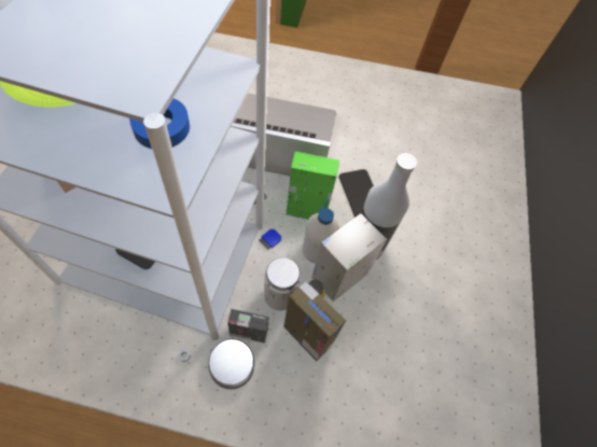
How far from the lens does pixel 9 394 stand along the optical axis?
1.50m

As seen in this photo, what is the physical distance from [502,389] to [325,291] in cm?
37.0

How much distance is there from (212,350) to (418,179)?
0.62 m

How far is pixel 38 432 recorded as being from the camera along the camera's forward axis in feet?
4.77

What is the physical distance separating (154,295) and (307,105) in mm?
619

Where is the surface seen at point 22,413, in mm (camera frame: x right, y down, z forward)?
(-936, 643, 1476)

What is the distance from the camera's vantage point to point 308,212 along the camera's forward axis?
3.226 ft

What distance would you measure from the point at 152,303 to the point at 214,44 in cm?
78.4

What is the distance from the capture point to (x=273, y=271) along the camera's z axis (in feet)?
2.65

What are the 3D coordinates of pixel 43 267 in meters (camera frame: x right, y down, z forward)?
(-0.477, 0.083, 0.814)

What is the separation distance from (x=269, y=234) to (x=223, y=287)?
0.15 metres

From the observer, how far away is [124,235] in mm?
617

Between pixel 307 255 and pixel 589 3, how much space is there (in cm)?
81.7

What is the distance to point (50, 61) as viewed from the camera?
1.185 feet

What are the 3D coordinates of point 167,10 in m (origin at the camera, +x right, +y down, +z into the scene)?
(-0.121, -0.197, 0.405)

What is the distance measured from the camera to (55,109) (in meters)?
0.53

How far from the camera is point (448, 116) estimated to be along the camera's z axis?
3.940ft

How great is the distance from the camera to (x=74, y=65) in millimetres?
362
